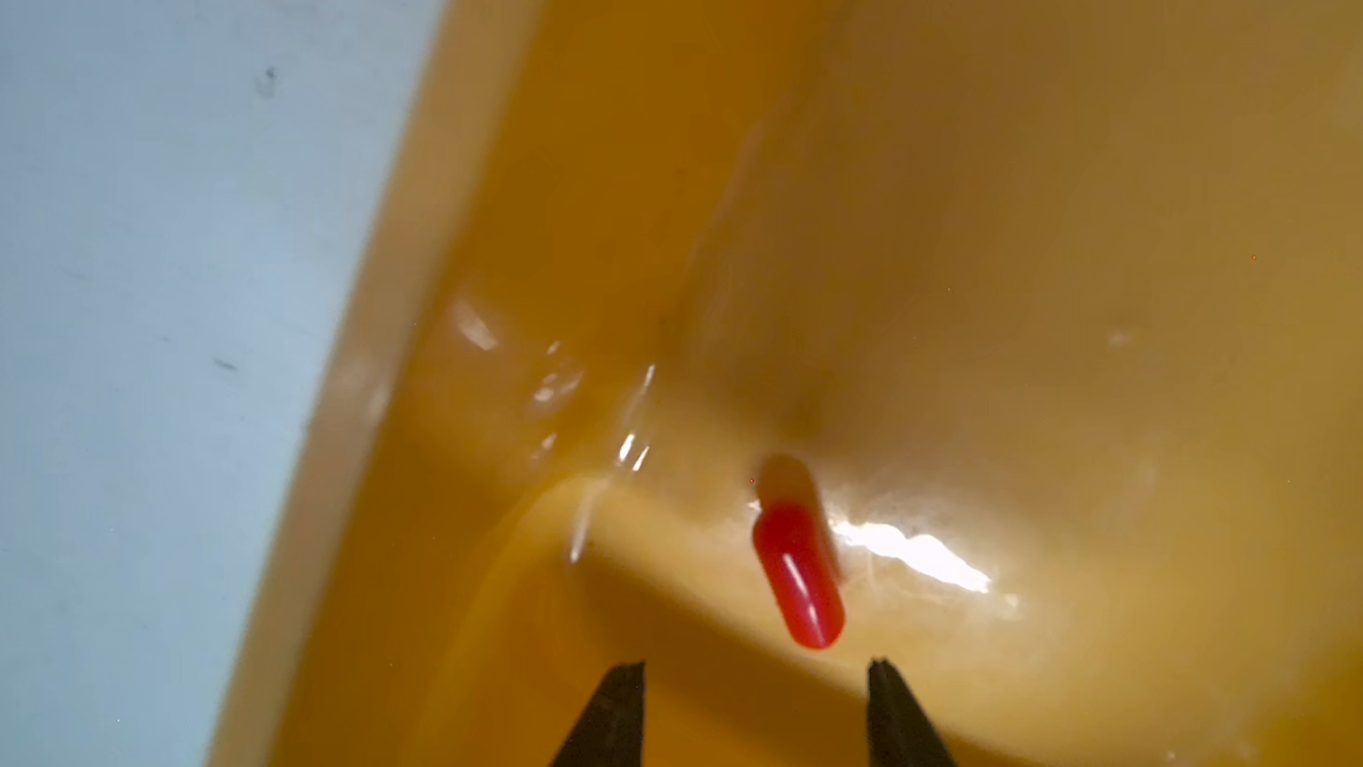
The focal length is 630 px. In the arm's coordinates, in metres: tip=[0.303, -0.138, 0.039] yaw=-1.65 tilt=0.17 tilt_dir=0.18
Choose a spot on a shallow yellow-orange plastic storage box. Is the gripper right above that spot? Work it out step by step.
Shallow yellow-orange plastic storage box: at (1065, 156)
Where the gripper would land: (759, 564)
Error right in the image: about 0.047 m
Error up in the image: about 0.072 m
Image right, in the arm's axes = (cos(yaw), sin(yaw)) = (cos(-1.65), sin(-1.65)) = (-0.079, -0.997)
Image up, in the arm's axes = (-sin(yaw), cos(yaw)) = (0.997, -0.079)
Move = error right * image right + error up * image up = 0.047 * (-0.079, -0.997) + 0.072 * (0.997, -0.079) = (0.068, -0.053) m
Goal = tip + move = (0.303, -0.138) + (0.068, -0.053) = (0.371, -0.191) m
Distance to move = sqrt(0.068^2 + (-0.053)^2) = 0.086 m
Lined up (within 0.02 m)? 0.086 >= 0.02, so no
